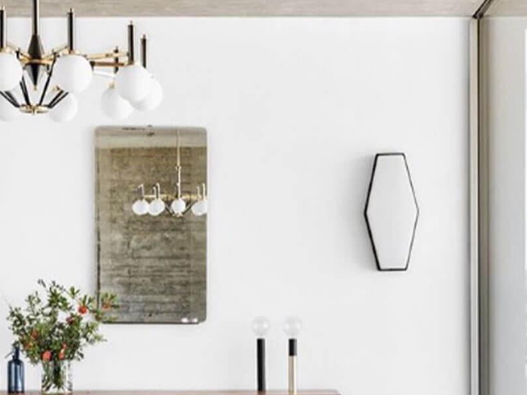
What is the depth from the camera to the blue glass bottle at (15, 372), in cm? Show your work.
Opposite edges: (15, 344), (15, 394)
Physical span parallel to the image plane ~ 29.0 cm
Span in the image = 394 - 344 = 50 px
Focal length ~ 1130 px
Distance from the camera = focal length * physical span / span in the image = 1130 * 29.0 / 50 = 655.4 cm
